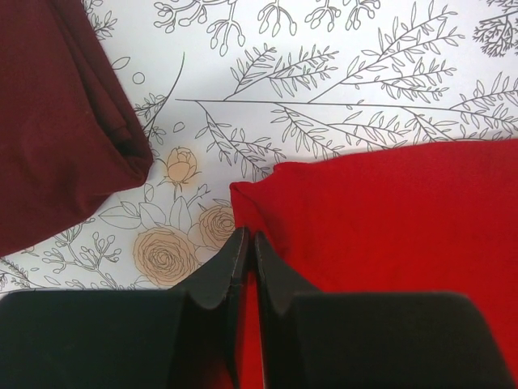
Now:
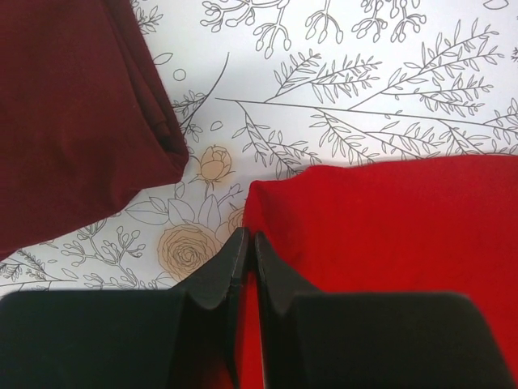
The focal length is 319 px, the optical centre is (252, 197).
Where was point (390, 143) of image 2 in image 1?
[354, 134]
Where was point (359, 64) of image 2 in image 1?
[316, 55]
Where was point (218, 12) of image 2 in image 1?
[171, 12]
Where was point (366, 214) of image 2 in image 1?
[336, 208]
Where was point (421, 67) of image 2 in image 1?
[379, 54]
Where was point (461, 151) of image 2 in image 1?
[429, 138]
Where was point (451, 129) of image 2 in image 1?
[416, 116]
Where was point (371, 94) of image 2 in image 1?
[331, 85]
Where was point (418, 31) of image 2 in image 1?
[372, 16]
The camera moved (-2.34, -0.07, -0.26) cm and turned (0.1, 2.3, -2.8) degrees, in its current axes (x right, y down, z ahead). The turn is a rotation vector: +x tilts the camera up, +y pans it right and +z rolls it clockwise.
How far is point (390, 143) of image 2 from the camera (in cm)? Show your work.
Same point in image 1: (354, 134)
Lens distortion: small
With the camera's turn undone = (354, 134) rotated by (-0.1, -2.3, 2.8) degrees = (343, 140)
Parallax in x = 343 - 390 = -47 px
Pixels from centre = 343 - 252 = 91 px
Depth = (focal length · move right - pixels from centre · move ahead) / parallax = (319 · (-2.34) - 91 · (-0.26)) / (-47) = (-746.46 - (-23.66)) / (-47) = -722.8 / (-47) = 15.4 cm
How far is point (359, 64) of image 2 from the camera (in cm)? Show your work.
Same point in image 1: (316, 55)
Lens distortion: small
With the camera's turn undone = (316, 55) rotated by (-0.1, -2.3, 2.8) degrees = (310, 60)
Parallax in x = 310 - 359 = -49 px
Pixels from centre = 310 - 252 = 58 px
Depth = (focal length · move right - pixels from centre · move ahead) / parallax = (319 · (-2.34) - 58 · (-0.26)) / (-49) = (-746.46 - (-15.08)) / (-49) = -731.38 / (-49) = 14.9 cm
